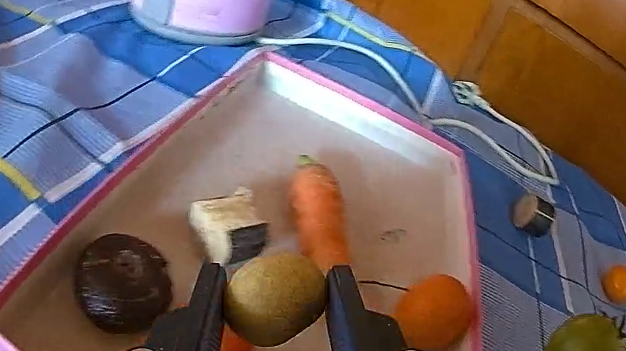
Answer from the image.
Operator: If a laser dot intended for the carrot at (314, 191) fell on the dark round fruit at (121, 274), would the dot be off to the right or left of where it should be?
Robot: left
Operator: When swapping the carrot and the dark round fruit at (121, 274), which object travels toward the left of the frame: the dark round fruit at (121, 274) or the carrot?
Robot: the carrot
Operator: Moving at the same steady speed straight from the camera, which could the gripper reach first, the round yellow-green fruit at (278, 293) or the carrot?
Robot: the round yellow-green fruit
